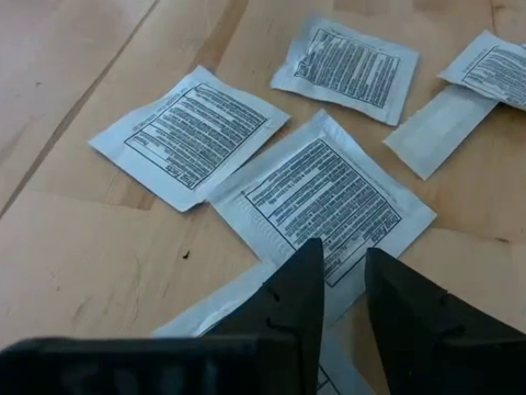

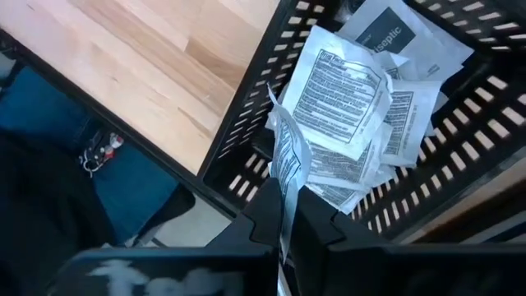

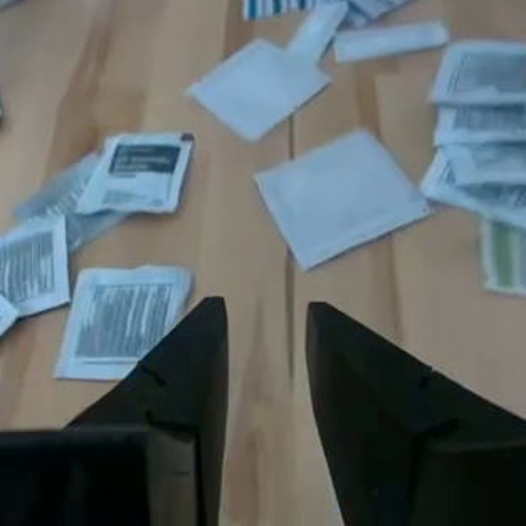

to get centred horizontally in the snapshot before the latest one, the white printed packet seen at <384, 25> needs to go left.
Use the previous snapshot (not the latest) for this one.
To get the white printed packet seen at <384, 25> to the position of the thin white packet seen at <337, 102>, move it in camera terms 23 millimeters to the left, 37 millimeters down and 2 millimeters forward.
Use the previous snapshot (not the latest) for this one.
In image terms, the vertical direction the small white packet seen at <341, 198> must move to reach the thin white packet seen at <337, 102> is up.
